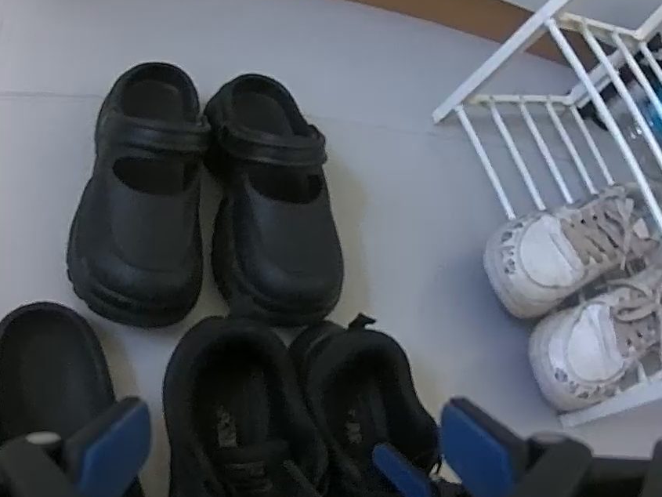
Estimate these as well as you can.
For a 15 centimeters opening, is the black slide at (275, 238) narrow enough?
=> Yes
